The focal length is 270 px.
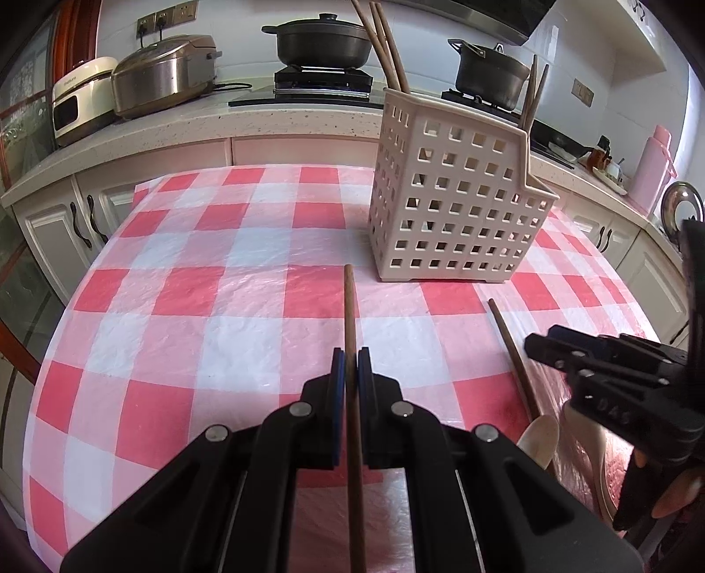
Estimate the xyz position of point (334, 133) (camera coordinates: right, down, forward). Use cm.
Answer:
(-2.4, -23.0, 35.3)

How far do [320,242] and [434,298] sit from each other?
11.8 centimetres

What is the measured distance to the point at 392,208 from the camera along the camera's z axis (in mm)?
184

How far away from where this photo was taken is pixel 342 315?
0.200m

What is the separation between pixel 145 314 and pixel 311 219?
0.193m

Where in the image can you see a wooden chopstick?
(351, 309)

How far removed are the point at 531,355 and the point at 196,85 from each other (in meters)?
0.836

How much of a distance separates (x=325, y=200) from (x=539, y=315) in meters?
0.275

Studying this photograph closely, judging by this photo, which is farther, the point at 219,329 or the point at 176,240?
the point at 176,240

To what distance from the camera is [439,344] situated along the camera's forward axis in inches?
7.52

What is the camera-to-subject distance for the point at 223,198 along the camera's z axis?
30.7 centimetres

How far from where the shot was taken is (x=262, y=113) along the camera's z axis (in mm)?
315

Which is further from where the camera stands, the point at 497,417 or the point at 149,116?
the point at 149,116

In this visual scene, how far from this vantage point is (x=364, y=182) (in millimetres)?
372

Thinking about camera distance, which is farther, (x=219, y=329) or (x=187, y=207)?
(x=187, y=207)

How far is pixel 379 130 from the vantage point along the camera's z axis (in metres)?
0.354

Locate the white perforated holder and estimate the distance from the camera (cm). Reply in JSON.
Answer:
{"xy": [454, 199], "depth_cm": 17.3}

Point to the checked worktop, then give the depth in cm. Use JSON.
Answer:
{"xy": [197, 309], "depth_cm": 18.6}

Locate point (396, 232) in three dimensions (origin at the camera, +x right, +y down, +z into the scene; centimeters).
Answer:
(3.2, -4.1, 19.1)

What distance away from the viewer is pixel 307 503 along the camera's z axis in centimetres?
10.9
